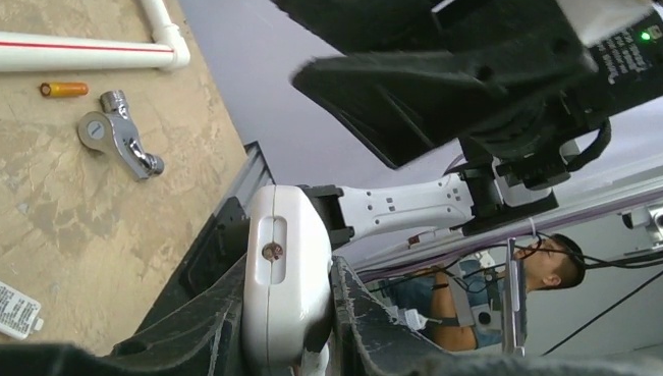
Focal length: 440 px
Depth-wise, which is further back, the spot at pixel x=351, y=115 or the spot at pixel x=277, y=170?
I'd go with the spot at pixel x=277, y=170.
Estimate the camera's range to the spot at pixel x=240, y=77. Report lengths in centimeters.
Depth: 72.9 centimetres.
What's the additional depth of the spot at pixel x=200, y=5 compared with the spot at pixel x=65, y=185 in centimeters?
Looks like 37.8 centimetres.
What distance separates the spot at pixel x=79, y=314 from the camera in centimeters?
Maybe 28.5 centimetres.
